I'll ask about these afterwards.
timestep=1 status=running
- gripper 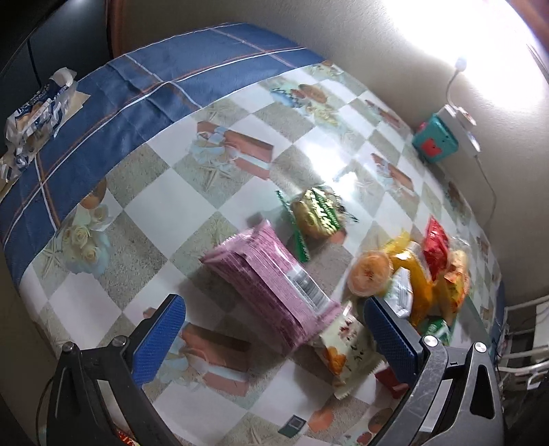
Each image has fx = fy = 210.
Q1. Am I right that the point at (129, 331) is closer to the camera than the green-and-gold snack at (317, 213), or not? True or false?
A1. true

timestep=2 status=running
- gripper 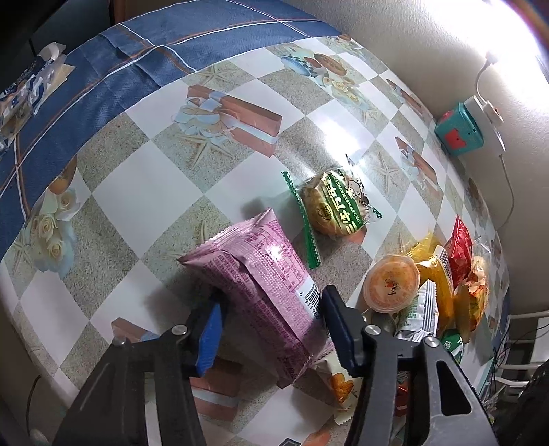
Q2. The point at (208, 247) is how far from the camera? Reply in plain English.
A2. Estimated at 10.3 cm.

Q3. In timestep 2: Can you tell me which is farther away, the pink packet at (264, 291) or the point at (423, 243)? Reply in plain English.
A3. The point at (423, 243) is deeper.

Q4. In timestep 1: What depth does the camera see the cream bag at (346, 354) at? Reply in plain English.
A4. Its depth is about 15.8 cm.

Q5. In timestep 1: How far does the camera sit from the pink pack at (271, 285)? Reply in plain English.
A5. Its depth is about 14.3 cm.

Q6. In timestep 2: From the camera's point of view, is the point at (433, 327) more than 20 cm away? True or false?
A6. false

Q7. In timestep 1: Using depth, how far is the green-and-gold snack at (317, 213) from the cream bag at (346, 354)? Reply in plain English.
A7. Just about 13.2 cm.

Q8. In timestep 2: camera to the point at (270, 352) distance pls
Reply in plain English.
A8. Maybe 10.6 cm.

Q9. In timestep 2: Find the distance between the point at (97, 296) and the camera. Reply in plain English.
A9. Looks like 10.0 cm.

